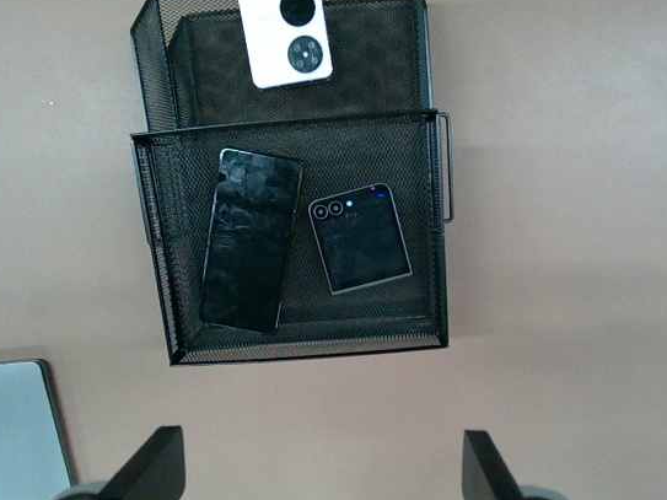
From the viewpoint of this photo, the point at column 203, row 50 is 52cm away.
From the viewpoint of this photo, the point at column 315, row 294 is 52cm away.
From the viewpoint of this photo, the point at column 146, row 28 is 43cm away.
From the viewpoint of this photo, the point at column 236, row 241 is 41cm away.
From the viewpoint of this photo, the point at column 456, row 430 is 58cm away.
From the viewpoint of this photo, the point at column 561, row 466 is 58cm away.
